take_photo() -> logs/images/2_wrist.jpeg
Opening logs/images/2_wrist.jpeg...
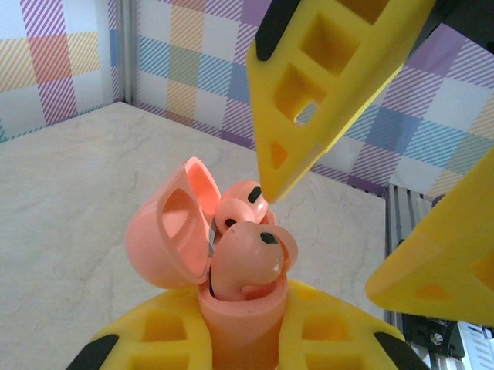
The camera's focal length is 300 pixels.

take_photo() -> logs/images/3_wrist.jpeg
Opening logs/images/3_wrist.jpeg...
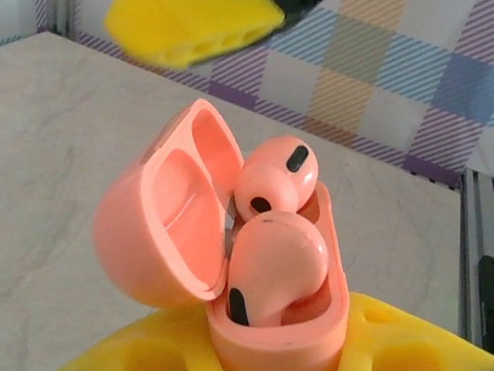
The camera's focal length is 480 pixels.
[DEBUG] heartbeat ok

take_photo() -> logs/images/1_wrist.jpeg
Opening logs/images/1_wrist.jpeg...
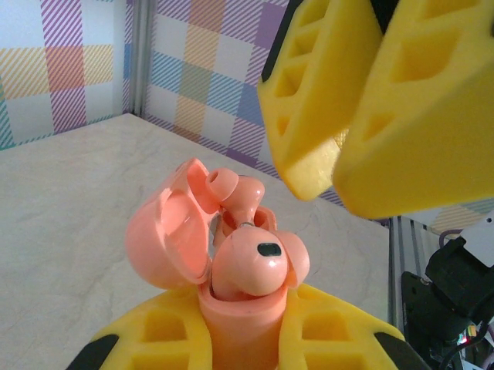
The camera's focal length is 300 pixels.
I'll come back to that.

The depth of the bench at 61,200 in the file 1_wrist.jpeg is 477 millimeters.
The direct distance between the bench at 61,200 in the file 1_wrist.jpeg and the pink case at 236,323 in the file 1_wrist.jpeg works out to 500 millimeters.
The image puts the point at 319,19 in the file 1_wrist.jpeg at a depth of 90 millimeters.
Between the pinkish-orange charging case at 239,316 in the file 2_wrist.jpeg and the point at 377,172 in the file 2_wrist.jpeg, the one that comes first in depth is the pinkish-orange charging case at 239,316 in the file 2_wrist.jpeg.
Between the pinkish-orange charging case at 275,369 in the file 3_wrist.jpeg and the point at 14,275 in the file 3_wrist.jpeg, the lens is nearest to the pinkish-orange charging case at 275,369 in the file 3_wrist.jpeg.
